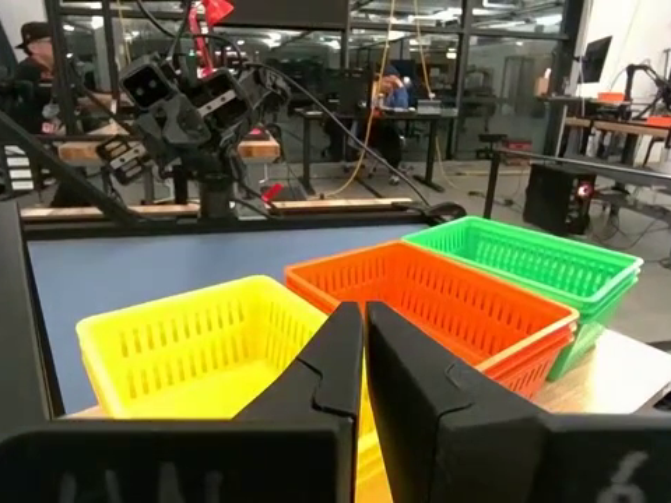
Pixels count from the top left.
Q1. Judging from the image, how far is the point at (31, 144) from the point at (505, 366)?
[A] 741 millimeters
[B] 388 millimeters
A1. A

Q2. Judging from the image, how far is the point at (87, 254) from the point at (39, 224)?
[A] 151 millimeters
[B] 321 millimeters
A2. A

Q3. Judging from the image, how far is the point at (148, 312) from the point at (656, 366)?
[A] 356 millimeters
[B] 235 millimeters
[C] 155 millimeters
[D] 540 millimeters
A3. A

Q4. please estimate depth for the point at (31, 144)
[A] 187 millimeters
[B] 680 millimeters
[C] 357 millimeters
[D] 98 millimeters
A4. B

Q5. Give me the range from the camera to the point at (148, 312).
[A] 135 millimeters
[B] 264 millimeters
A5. B

